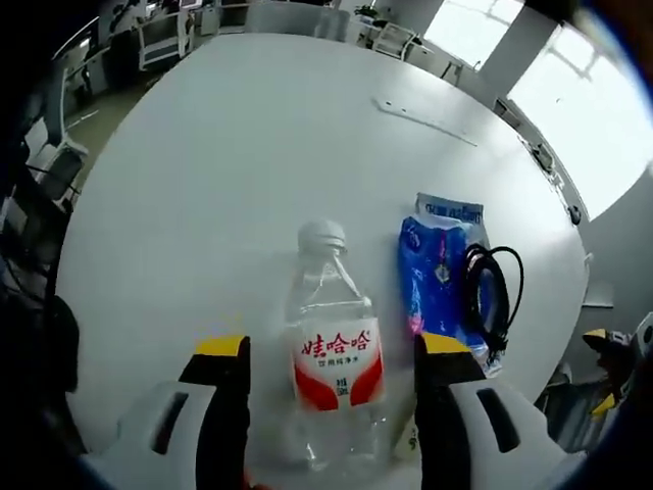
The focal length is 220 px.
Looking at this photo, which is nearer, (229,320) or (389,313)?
(229,320)

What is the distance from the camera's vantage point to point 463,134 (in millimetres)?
403

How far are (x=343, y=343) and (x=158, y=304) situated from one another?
5.45 inches

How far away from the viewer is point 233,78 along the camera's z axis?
268 mm

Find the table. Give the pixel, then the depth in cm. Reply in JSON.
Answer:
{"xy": [235, 162], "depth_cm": 19.0}

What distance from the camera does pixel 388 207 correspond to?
21.6 cm

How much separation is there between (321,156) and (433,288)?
17.5 cm

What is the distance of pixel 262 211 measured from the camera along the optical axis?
0.176 meters

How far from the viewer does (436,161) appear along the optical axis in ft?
0.952

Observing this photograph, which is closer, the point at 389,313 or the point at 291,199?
the point at 389,313

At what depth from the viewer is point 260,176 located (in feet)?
0.627

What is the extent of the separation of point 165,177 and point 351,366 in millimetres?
229

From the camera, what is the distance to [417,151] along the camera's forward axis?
11.25 inches

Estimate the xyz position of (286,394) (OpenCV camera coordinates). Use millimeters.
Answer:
(-33, 105, 121)

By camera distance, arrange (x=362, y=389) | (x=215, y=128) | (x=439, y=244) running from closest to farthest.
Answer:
(x=362, y=389) < (x=439, y=244) < (x=215, y=128)

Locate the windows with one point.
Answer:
[602, 111]

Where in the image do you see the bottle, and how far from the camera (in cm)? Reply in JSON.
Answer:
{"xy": [334, 357], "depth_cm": 9.4}

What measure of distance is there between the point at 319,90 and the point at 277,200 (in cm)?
25.1

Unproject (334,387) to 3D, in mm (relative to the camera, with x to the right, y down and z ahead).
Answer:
(1, 70, 88)

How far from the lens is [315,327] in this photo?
0.101 m
